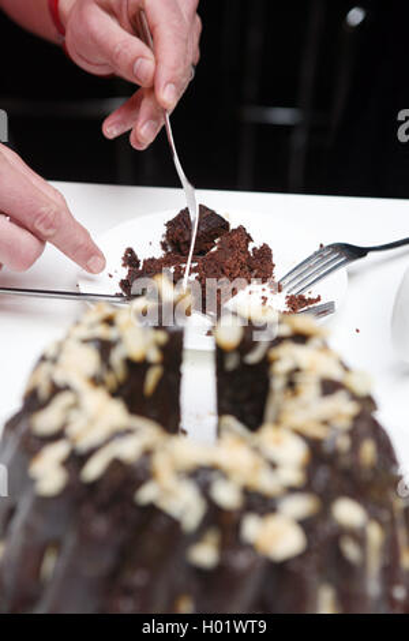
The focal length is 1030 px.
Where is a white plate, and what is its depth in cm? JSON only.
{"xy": [255, 227], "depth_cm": 77.5}
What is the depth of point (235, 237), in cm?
75.7
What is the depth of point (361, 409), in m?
0.468
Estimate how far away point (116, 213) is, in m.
0.827
